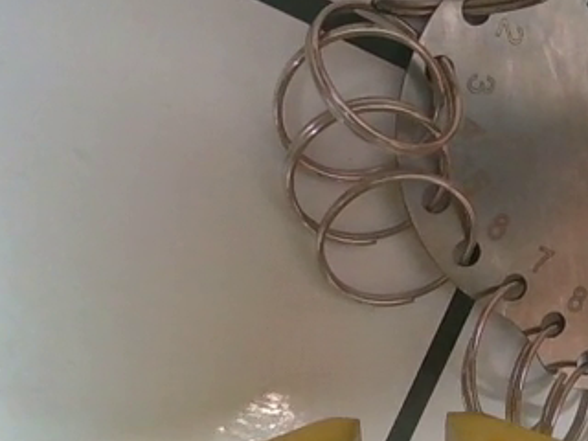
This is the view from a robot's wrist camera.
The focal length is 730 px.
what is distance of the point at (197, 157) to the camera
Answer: 0.097 metres
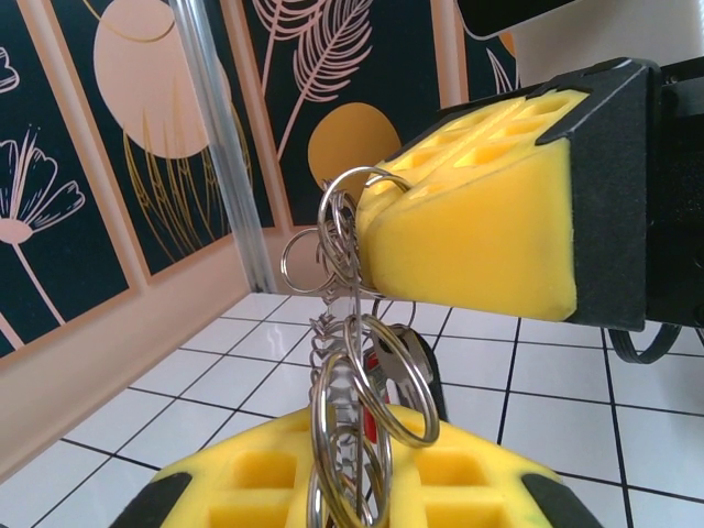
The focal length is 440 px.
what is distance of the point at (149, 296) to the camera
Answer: 0.692 metres
